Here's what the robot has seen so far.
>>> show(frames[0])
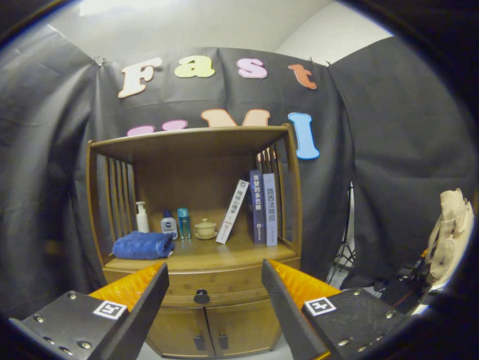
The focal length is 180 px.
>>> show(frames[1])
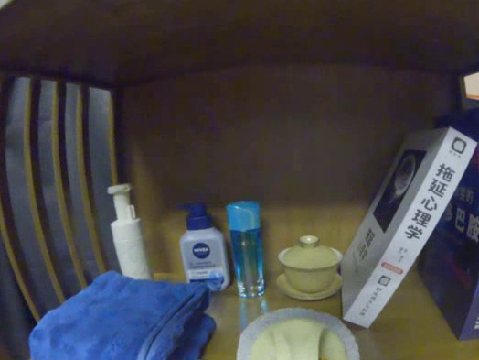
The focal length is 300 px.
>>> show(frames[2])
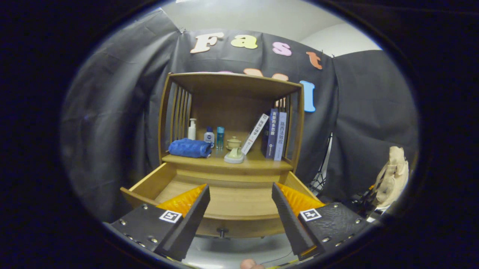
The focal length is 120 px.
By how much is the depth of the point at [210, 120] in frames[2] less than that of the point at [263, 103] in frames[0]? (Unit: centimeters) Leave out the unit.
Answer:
21.0
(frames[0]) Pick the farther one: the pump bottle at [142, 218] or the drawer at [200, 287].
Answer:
pump bottle
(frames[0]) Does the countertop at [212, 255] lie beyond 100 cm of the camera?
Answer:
no
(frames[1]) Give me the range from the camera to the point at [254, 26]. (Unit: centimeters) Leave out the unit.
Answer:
28.1
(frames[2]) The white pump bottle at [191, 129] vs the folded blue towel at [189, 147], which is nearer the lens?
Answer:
folded blue towel
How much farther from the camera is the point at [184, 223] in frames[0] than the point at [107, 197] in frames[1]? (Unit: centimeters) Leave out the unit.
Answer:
22.0
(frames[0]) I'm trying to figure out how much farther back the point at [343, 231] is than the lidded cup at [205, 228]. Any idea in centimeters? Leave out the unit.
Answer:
40.4
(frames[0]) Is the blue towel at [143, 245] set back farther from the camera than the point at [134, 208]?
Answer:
no
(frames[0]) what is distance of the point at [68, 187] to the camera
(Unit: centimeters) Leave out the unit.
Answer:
59.3
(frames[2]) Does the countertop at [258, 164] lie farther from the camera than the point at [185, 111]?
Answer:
no
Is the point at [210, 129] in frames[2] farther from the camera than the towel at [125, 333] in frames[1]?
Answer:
yes
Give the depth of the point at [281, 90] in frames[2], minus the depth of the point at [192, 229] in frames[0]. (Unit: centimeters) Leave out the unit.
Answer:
-18.6
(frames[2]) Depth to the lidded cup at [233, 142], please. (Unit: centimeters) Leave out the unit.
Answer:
66.2
